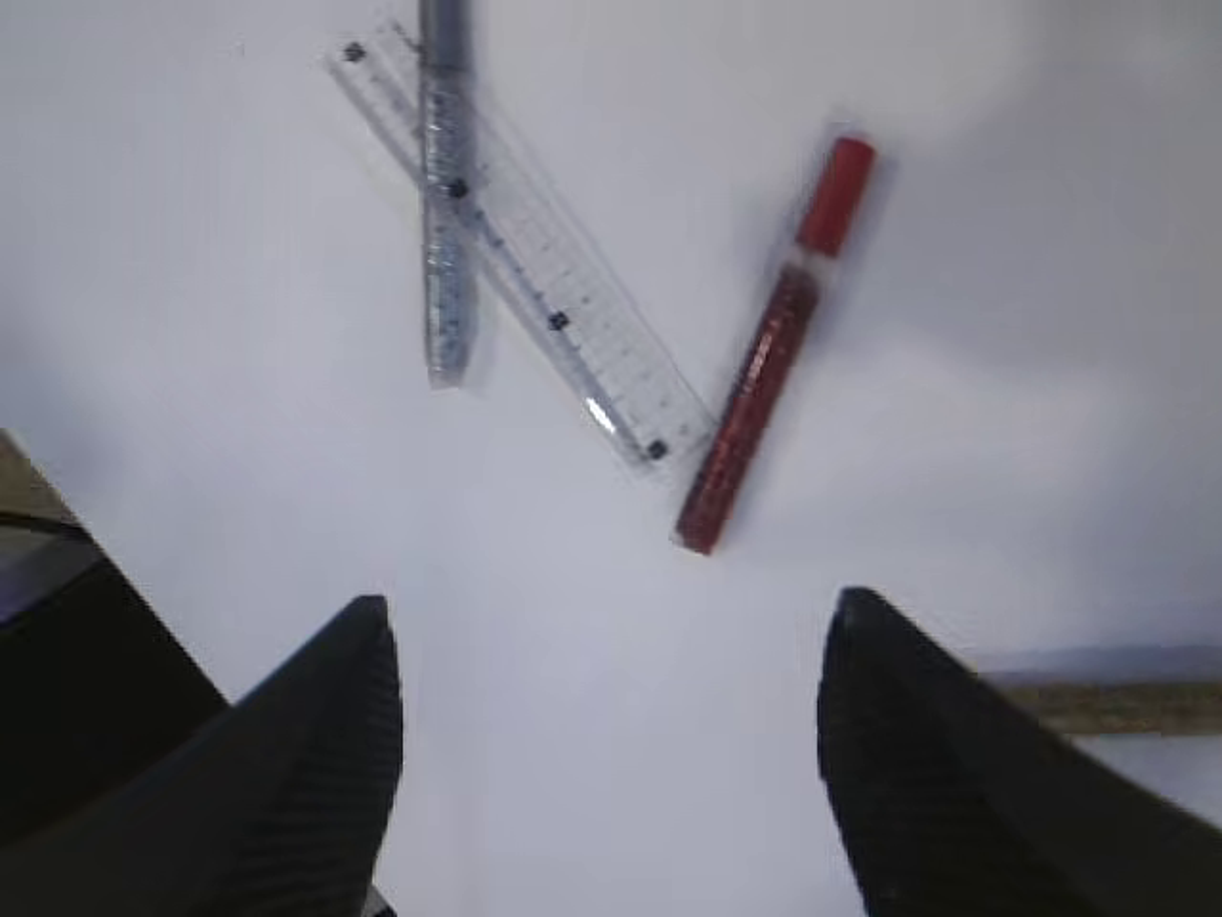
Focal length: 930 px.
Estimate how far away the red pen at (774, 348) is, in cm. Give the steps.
Physical size ≈ 13.3 cm
Edge pixels: (691, 551), (862, 135)
Size in pixels = sqrt((862 - 691)^2 + (551 - 135)^2) = 450 px
Depth = focal length * physical size / size in pixels = 930 * 13.3 / 450 = 27.5 cm
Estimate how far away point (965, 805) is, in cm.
7.8
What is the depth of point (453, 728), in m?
0.323
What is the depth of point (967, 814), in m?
0.078
